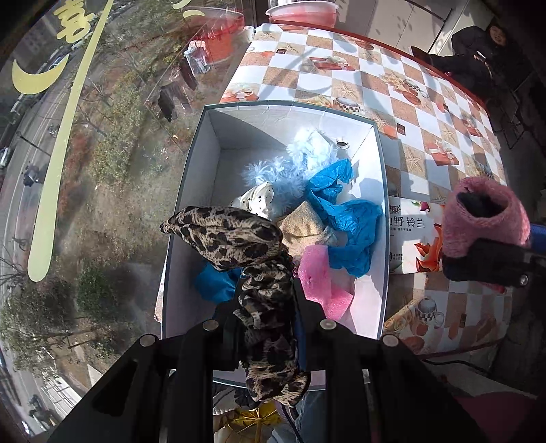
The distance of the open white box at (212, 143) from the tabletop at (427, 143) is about 15.6 inches.
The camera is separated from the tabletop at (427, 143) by 11.8 inches.
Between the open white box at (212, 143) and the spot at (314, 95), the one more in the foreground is the open white box at (212, 143).
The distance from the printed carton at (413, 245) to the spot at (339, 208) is 4.1 inches.
